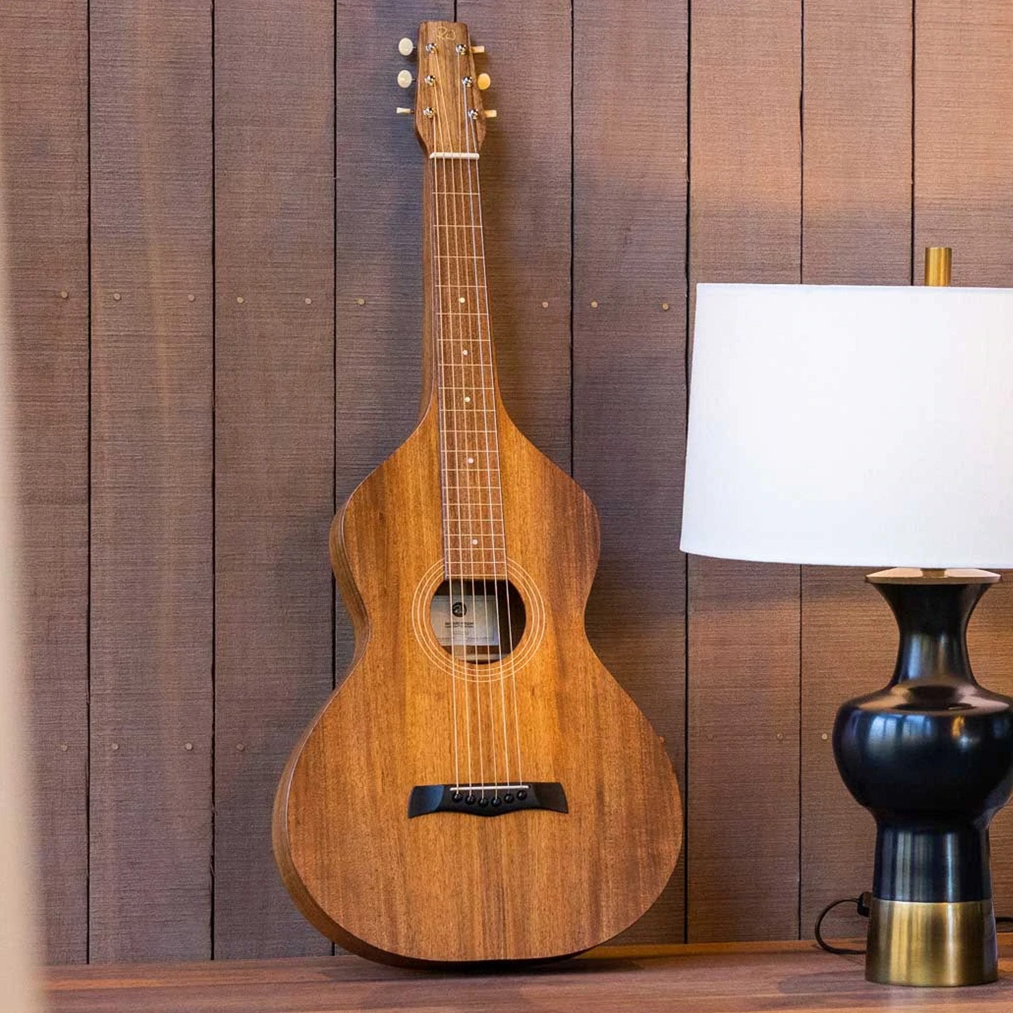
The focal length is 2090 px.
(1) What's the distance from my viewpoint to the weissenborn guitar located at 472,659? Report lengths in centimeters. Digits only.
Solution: 203.1
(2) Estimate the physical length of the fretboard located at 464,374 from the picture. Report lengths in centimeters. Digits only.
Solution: 40.5
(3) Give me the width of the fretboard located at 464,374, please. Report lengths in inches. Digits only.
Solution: 2.2
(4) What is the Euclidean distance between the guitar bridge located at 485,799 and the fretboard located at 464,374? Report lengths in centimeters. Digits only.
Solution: 41.0
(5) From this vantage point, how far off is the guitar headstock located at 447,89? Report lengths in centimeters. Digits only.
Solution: 208.1
